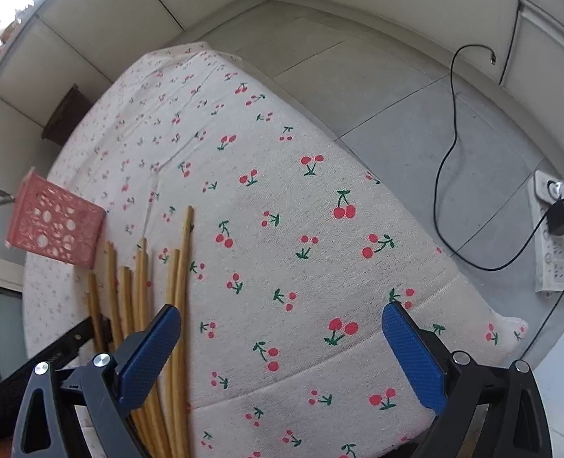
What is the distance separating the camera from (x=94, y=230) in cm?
21.0

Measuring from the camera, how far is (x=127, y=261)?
186 mm

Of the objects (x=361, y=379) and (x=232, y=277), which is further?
(x=232, y=277)

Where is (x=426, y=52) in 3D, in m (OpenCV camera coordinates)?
(0.364, -0.452, 0.438)

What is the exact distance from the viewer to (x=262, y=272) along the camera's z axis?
0.141 meters

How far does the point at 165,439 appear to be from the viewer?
121 mm

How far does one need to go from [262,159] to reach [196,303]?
0.104 m

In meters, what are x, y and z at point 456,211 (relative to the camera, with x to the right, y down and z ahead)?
(0.285, -0.032, 0.339)

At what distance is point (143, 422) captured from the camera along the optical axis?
129 mm

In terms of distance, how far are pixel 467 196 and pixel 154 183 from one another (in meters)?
0.448

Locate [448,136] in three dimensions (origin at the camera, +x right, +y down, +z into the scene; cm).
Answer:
(31.9, -18.1, 38.0)

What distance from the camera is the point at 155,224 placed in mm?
185

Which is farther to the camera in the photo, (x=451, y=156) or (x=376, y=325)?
(x=451, y=156)

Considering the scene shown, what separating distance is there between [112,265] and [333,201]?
0.193m

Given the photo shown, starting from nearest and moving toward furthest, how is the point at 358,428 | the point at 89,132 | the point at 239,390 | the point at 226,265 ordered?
the point at 358,428
the point at 239,390
the point at 226,265
the point at 89,132

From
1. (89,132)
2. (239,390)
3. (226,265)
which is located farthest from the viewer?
(89,132)

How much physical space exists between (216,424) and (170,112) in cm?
28.7

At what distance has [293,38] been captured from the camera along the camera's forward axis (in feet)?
2.100

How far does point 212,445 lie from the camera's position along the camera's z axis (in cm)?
11.3

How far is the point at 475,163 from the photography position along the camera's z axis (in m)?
0.347

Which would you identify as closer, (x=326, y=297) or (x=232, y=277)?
(x=326, y=297)

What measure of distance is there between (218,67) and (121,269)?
0.234 metres

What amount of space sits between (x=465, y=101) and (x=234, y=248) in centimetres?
57.1
